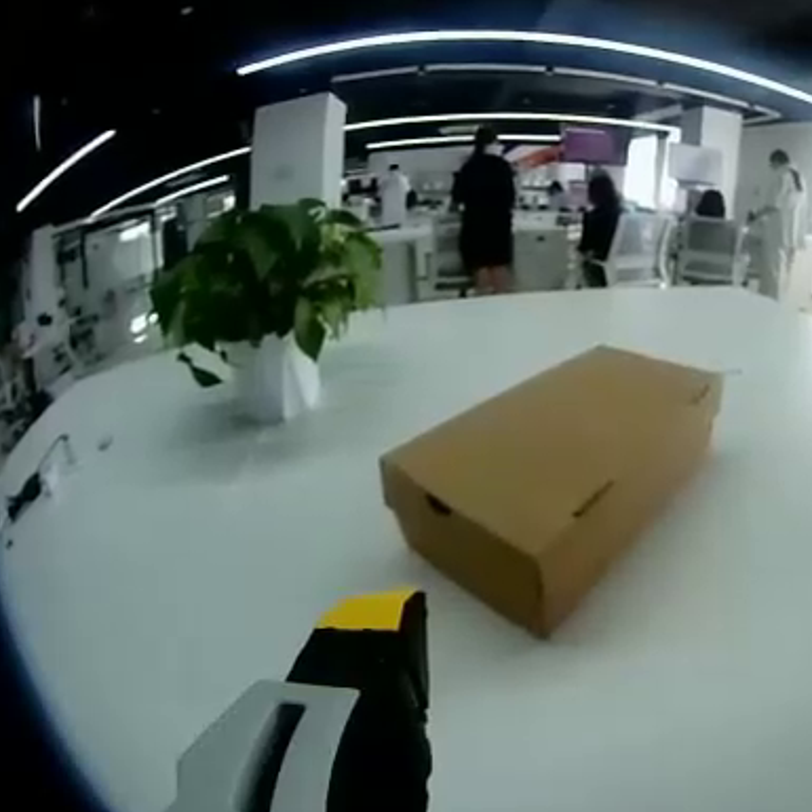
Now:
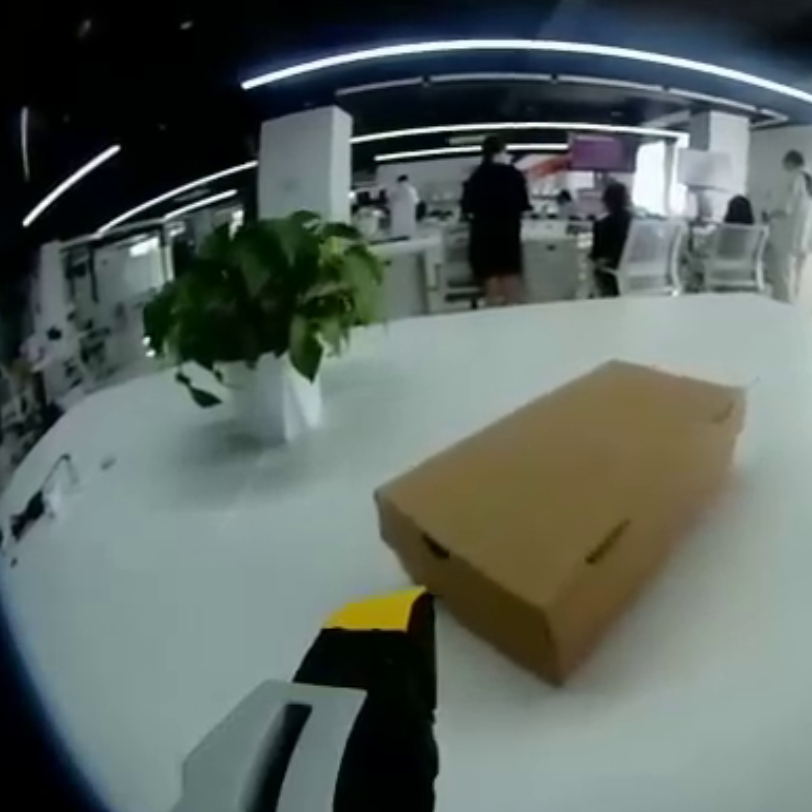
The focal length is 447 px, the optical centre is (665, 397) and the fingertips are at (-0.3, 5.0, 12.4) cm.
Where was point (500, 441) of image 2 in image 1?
[495, 415]
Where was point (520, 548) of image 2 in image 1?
[515, 504]
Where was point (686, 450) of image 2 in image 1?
[667, 429]
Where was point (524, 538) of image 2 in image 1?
[518, 496]
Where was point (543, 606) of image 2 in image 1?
[535, 554]
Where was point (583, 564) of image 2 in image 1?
[570, 517]
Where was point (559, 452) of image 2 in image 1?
[551, 423]
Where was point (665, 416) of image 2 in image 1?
[649, 395]
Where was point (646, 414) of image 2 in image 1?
[631, 393]
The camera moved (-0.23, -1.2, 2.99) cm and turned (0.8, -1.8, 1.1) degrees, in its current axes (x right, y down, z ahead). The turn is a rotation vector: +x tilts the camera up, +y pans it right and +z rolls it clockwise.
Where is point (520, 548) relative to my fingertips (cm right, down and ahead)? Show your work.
Match in image 1: (515, 504)
Lens distortion: too large to triangulate
Estimated depth: about 22.2 cm
Right of the camera: about -7.8 cm
Down from the camera: about 8.1 cm
From the fingertips = (right, down, depth) - fingertips = (-7.8, 8.1, 22.2) - (-0.3, 5.0, 12.4) = (-7.5, 3.1, 9.8) cm
Between the fingers? no
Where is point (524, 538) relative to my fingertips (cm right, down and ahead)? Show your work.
Match in image 1: (518, 496)
Lens distortion: too large to triangulate
Estimated depth: about 23.0 cm
Right of the camera: about -7.9 cm
Down from the camera: about 7.8 cm
From the fingertips = (right, down, depth) - fingertips = (-7.9, 7.8, 23.0) - (-0.3, 5.0, 12.4) = (-7.6, 2.8, 10.6) cm
Between the fingers? no
